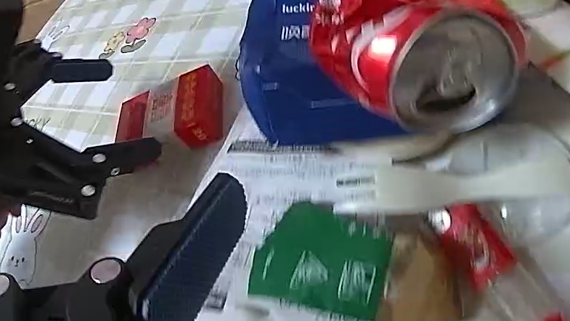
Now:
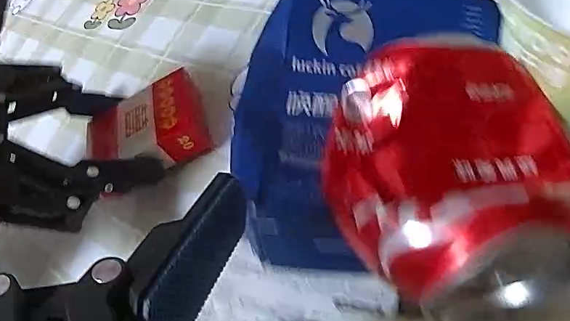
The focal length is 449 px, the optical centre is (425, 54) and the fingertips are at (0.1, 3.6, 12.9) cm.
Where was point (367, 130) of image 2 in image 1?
[340, 11]
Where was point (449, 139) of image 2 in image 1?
out of view
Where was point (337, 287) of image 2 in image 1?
[339, 170]
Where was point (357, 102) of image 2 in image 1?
out of view
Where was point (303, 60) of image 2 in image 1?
[291, 5]
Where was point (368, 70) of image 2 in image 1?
out of view
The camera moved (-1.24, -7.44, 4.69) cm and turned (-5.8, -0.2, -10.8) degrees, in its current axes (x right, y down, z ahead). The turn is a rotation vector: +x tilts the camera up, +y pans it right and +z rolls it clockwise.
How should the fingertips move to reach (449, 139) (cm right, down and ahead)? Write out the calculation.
In image 1: out of view, so can't triangulate
Depth ≈ 13.6 cm
Right of the camera = (x - centre x) × depth / focal length = (449 - 425) × 13.6 / 449 = 0.7 cm
Down from the camera = (y - centre y) × depth / focal length = (139 - 54) × 13.6 / 449 = 2.6 cm
From the fingertips = (right, down, depth) - fingertips = (0.7, 2.6, 13.6) - (0.1, 3.6, 12.9) = (0.6, -1.0, 0.7) cm
Is that point where the fingertips would close? maybe
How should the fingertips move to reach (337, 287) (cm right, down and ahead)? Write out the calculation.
In image 1: (339, 170)
Lens distortion: too large to triangulate
Depth ≈ 17.8 cm
Right of the camera ≈ -3.9 cm
Down from the camera ≈ 10.4 cm
From the fingertips = (right, down, depth) - fingertips = (-3.9, 10.4, 17.8) - (0.1, 3.6, 12.9) = (-4.0, 6.8, 4.9) cm
Is that point where the fingertips would close? no
